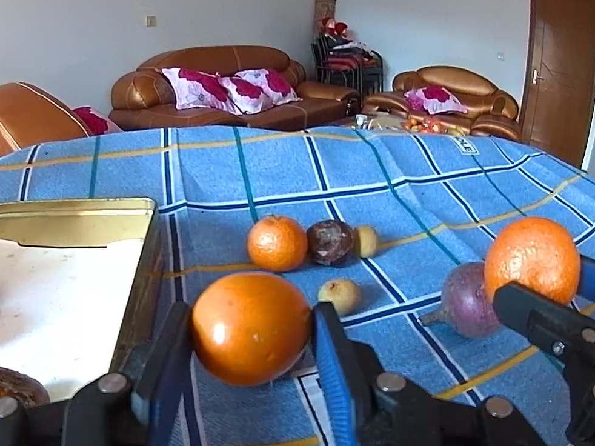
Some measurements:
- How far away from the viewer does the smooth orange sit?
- 0.10 m
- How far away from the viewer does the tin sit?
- 0.28 m
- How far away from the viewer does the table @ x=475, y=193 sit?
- 0.38 m
